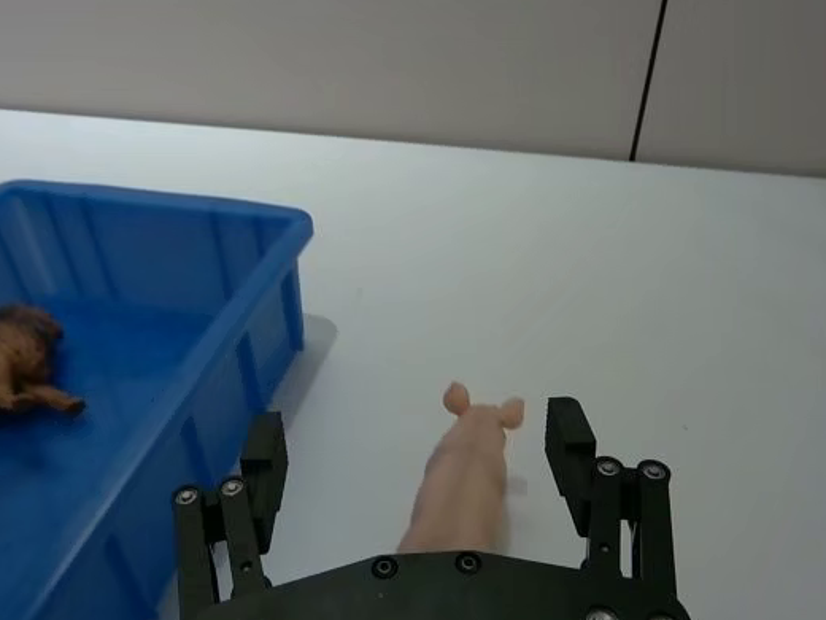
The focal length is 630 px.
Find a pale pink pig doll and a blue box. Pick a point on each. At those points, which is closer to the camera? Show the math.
Pale pink pig doll: pixel (458, 504), depth: about 19.3 cm
Blue box: pixel (172, 293), depth: about 34.1 cm
Comparison: 19.3 < 34.1
Closer to the camera: pale pink pig doll
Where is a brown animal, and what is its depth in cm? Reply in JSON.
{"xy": [3, 372], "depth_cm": 26.9}
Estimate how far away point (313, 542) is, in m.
0.23
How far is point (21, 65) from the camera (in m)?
0.59
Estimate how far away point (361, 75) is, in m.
0.53
